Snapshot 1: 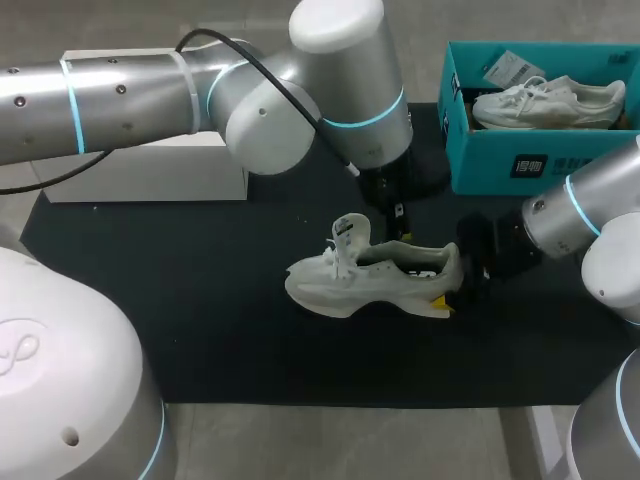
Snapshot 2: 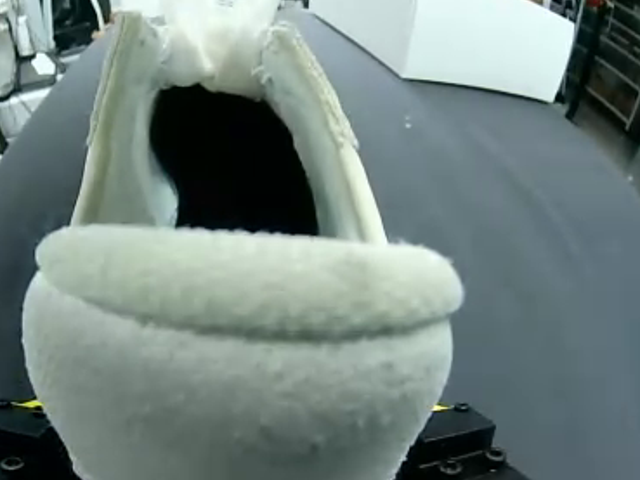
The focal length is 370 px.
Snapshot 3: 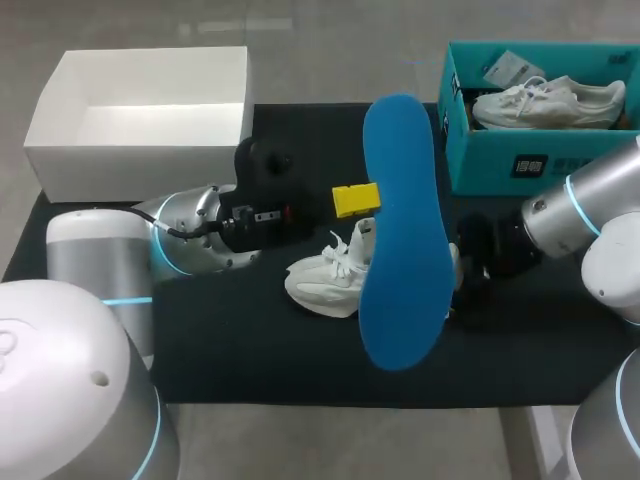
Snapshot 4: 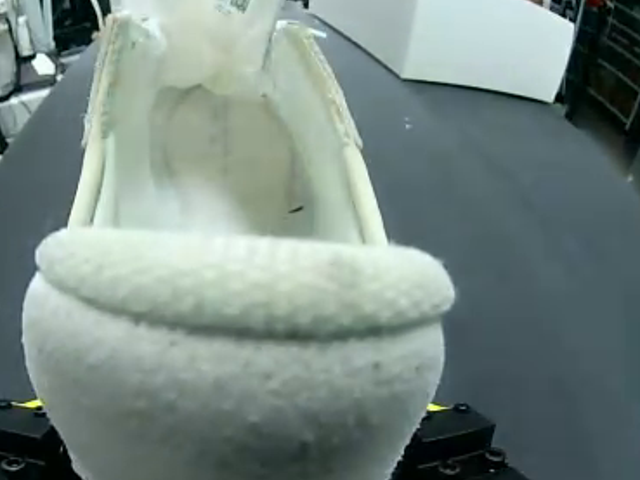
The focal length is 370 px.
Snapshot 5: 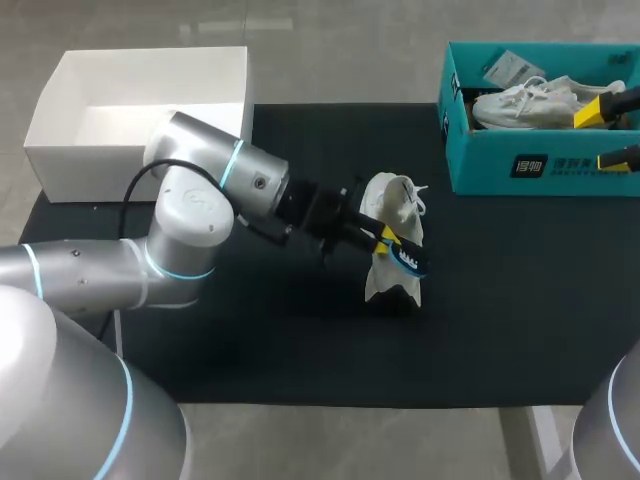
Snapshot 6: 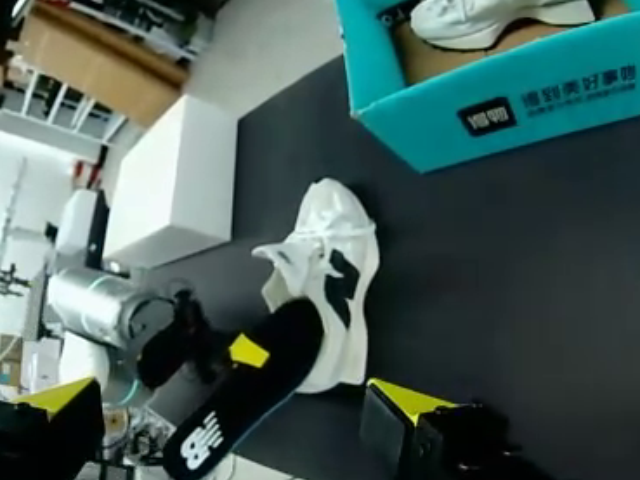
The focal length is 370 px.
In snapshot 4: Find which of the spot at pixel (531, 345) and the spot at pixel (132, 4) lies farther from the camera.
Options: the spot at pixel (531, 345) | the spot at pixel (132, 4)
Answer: the spot at pixel (132, 4)
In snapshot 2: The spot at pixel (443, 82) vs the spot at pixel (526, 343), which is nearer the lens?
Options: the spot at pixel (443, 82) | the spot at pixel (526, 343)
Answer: the spot at pixel (526, 343)
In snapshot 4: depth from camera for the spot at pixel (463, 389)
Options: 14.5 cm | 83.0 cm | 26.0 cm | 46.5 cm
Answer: 14.5 cm
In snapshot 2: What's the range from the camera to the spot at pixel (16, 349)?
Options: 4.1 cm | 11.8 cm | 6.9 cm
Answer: 11.8 cm
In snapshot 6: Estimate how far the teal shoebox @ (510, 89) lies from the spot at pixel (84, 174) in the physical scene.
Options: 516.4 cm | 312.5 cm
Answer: 516.4 cm
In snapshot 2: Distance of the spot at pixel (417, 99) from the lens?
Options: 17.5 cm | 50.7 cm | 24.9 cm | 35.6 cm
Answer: 35.6 cm
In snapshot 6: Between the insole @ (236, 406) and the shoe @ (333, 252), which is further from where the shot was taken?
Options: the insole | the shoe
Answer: the shoe
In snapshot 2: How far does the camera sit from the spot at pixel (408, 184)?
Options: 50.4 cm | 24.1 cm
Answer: 24.1 cm
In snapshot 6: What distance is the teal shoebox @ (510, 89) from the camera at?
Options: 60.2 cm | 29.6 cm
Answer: 29.6 cm
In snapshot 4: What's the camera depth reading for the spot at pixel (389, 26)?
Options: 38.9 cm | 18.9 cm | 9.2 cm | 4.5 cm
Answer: 38.9 cm
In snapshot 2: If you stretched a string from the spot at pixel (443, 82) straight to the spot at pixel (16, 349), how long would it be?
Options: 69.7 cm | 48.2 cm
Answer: 48.2 cm
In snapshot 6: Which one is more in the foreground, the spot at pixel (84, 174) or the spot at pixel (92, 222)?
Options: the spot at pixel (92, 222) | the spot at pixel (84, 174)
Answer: the spot at pixel (92, 222)
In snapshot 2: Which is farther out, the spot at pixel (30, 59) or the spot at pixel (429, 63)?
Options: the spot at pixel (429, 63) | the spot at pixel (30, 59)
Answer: the spot at pixel (30, 59)
